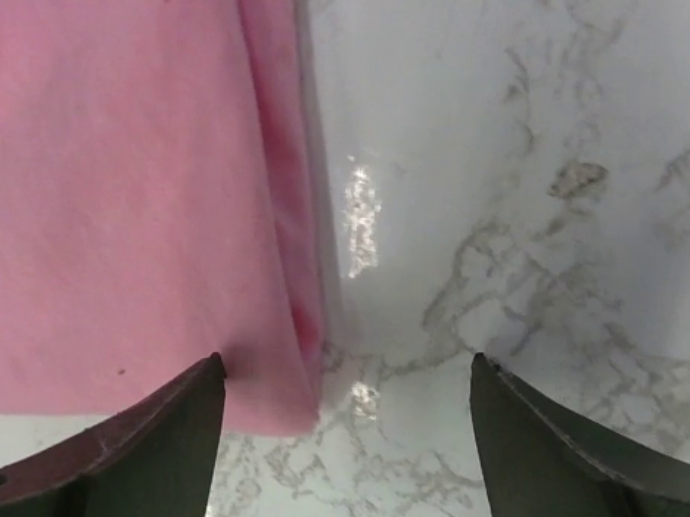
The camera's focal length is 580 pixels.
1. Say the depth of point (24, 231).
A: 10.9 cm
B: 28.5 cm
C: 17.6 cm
C
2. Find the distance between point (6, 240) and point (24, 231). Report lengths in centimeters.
0.8 cm
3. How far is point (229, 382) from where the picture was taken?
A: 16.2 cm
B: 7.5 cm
A
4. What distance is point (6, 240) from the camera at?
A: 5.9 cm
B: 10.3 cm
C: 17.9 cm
C
